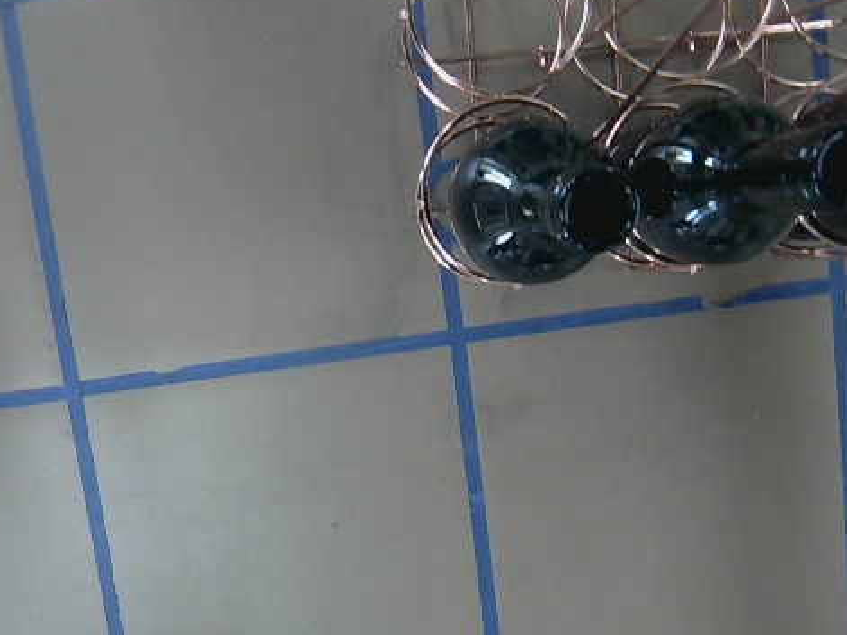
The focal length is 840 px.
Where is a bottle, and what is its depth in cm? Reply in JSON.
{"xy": [547, 191], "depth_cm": 27.4}
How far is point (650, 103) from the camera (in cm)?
49.1
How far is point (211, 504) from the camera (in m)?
0.54
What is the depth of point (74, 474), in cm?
53.5
